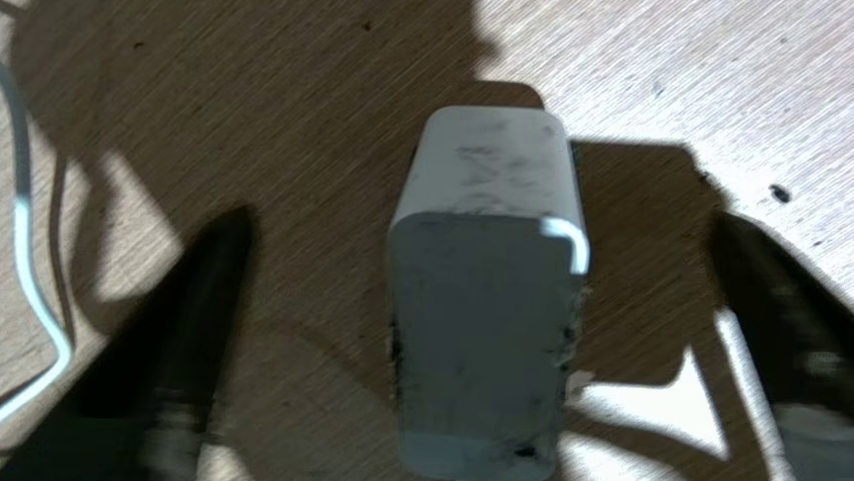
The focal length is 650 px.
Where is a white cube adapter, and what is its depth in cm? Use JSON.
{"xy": [488, 232], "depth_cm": 8.2}
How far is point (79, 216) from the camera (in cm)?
15.3
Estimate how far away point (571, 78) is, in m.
0.133
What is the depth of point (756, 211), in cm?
13.5
